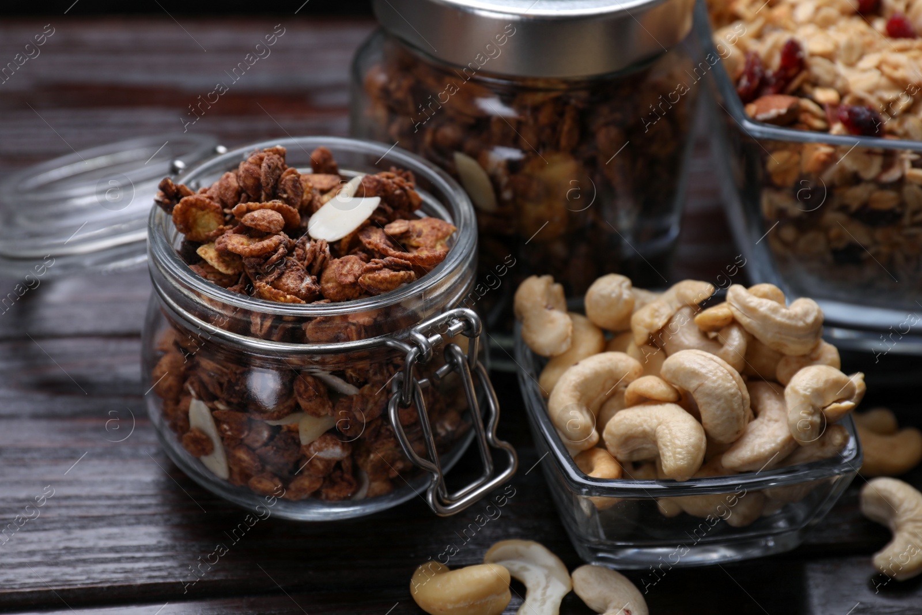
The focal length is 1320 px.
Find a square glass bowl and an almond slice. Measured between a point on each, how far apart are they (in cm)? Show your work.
Square glass bowl: at (681, 536), depth ≈ 35.3 cm
Almond slice: at (211, 431), depth ≈ 35.0 cm
Offset in the image plane ≈ 12.8 cm
Depth offset = 35.3 − 35.0 = 0.3 cm
Distance = √(offset in the image plane² + depth offset²) = √(12.8² + 0.3²) = 12.8 cm
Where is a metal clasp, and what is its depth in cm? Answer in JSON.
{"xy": [415, 396], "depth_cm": 34.7}
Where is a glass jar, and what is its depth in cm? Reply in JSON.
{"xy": [322, 370], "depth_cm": 34.1}
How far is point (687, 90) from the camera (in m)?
0.410
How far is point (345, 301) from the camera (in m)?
0.339
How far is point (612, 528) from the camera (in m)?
0.349
